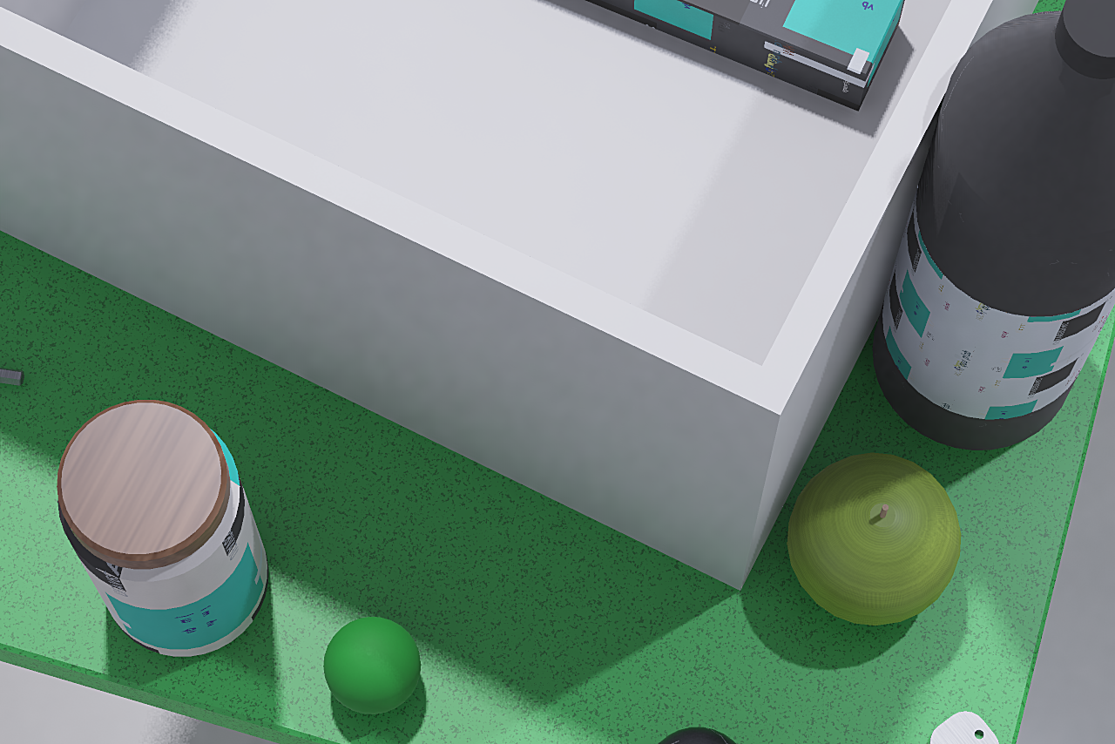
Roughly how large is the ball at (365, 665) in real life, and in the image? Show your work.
Physical size ≈ 3.9 cm
Edges: (323, 665), (420, 665)
Size in the image = 420 - 323 = 97 px
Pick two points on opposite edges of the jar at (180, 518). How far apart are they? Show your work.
Physical size ≈ 6.6 cm
Edges: (86, 570), (241, 485)
Size in the image = sqrt((241 - 86)^2 + (570 - 485)^2) = 177 px
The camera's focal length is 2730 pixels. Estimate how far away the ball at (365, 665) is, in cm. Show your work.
Depth = focal length * physical size / size in the image = 2730 * 3.9 / 97 = 109.8 cm
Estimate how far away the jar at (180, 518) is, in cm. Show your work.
Depth = focal length * physical size / size in the image = 2730 * 6.6 / 177 = 101.8 cm
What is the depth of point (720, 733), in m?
1.096
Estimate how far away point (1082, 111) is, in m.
0.918
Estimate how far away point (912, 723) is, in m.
1.129
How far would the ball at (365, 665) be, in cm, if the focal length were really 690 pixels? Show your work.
Depth = focal length * physical size / size in the image = 690 * 3.9 / 97 = 27.7 cm
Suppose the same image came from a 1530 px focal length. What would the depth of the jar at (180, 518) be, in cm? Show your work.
Depth = focal length * physical size / size in the image = 1530 * 6.6 / 177 = 57.1 cm
